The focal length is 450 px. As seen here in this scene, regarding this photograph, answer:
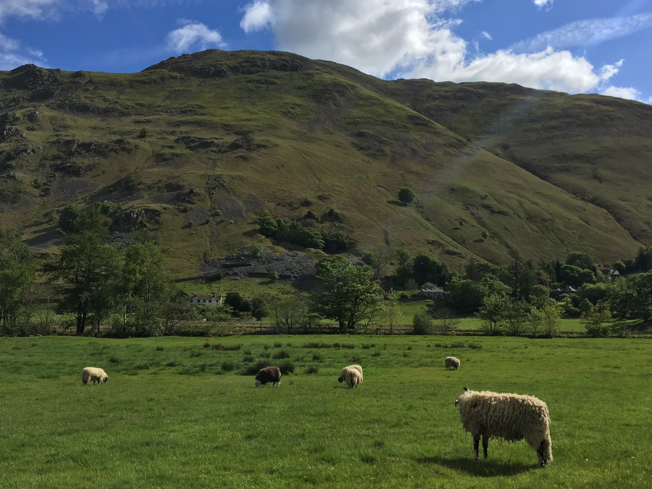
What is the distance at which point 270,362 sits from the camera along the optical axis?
34.7 metres

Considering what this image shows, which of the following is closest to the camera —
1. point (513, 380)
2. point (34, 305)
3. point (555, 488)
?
point (555, 488)

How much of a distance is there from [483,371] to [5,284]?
201ft

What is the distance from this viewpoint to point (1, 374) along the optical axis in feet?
98.9

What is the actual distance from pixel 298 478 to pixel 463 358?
33636mm

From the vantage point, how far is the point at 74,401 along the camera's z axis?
2160 cm

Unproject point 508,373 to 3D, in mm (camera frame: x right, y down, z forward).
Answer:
(12663, 8954, 31087)

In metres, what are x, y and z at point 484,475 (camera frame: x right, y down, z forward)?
(3.71, 5.38, 10.57)

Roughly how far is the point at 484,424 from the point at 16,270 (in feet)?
221

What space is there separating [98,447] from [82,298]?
62663 millimetres

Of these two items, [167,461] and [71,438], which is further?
[71,438]

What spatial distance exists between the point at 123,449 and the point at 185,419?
3708 mm

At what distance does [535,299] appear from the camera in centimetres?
7658

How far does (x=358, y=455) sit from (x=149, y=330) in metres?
60.1

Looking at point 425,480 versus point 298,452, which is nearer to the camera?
point 425,480

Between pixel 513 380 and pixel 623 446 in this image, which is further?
pixel 513 380

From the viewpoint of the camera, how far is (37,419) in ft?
58.6

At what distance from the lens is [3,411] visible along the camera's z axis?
19317 mm

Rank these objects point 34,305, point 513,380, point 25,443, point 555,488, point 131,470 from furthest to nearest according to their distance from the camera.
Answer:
1. point 34,305
2. point 513,380
3. point 25,443
4. point 131,470
5. point 555,488

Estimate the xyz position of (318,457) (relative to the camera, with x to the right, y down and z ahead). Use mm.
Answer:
(-173, 5653, 12189)

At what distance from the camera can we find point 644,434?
45.9 ft

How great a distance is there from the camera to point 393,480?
33.2 feet

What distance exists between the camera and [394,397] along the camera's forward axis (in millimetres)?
21247
